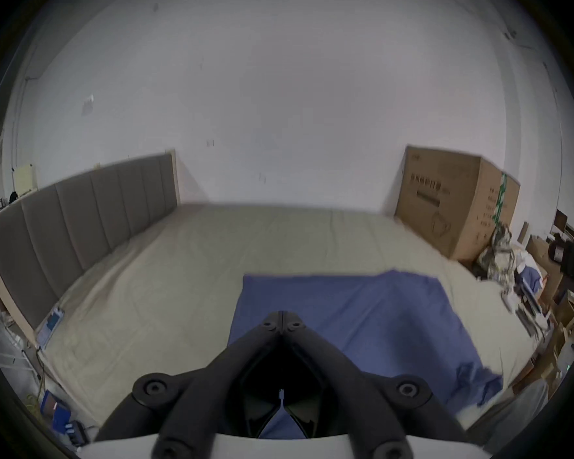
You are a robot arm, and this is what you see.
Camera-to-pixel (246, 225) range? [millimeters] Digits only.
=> 825
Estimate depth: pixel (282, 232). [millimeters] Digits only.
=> 786
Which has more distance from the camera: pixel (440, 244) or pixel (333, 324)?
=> pixel (440, 244)
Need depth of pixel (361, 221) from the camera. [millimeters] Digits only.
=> 961
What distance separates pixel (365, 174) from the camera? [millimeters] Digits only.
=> 1068
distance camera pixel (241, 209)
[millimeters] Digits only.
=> 1023
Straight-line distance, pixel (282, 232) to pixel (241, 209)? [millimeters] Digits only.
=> 359
